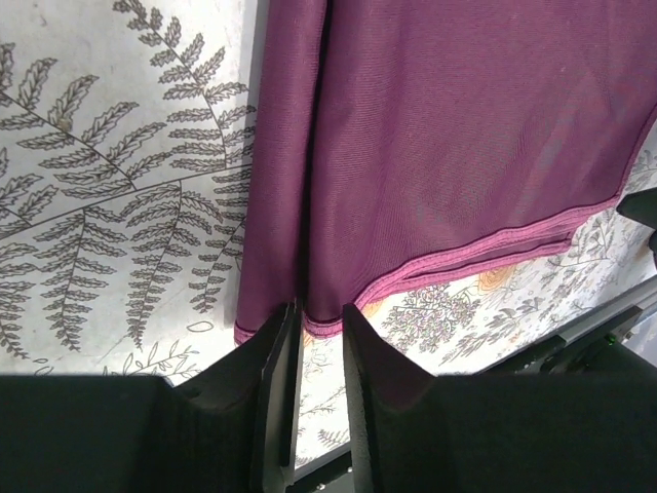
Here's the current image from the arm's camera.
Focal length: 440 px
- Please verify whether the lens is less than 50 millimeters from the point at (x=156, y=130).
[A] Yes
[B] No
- B
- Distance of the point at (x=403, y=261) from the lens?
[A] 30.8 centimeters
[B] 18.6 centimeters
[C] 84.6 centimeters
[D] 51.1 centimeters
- B
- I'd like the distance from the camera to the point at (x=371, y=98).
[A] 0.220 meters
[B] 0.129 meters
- B
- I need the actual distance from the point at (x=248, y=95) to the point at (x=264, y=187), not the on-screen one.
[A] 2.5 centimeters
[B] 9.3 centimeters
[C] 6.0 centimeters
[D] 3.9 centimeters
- A
